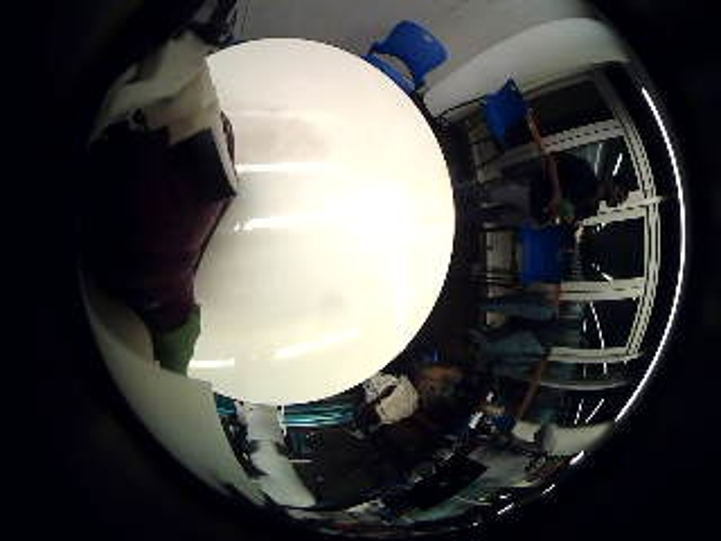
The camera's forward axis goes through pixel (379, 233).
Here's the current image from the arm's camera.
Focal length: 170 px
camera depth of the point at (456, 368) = 89.6 centimeters
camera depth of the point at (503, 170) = 217.1 centimeters
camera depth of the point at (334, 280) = 35.5 centimeters
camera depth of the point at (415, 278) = 47.4 centimeters
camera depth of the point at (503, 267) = 216.4 centimeters
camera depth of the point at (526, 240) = 107.9 centimeters
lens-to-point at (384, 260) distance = 42.7 centimeters
